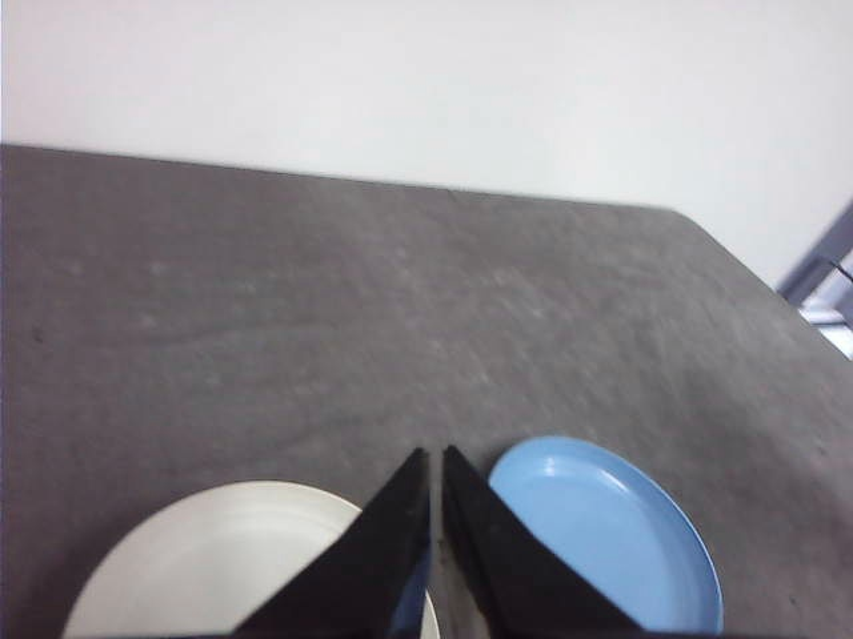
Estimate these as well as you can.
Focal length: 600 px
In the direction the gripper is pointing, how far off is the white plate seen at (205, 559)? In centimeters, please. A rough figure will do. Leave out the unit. 20
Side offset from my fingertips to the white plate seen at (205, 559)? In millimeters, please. 144 left
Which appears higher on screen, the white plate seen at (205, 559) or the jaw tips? The jaw tips
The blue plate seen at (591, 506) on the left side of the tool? No
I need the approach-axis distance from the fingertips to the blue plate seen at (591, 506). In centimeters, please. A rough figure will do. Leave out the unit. 32
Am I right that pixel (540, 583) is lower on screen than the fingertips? Yes
